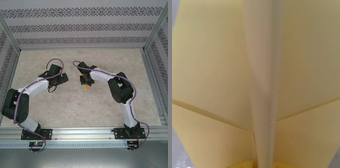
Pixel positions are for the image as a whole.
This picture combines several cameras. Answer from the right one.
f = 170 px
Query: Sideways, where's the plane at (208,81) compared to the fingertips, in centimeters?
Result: 2.7 cm left
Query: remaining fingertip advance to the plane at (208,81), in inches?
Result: 0.5 in
